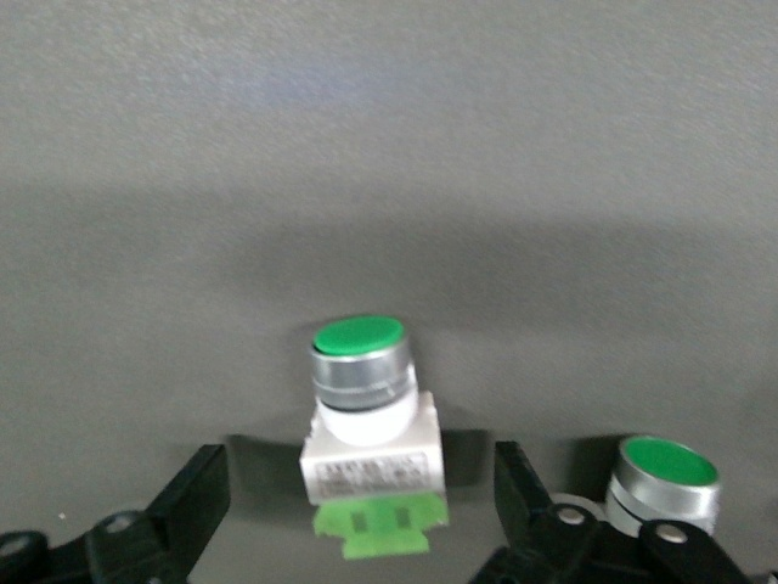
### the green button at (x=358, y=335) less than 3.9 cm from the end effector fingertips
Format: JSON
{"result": false}

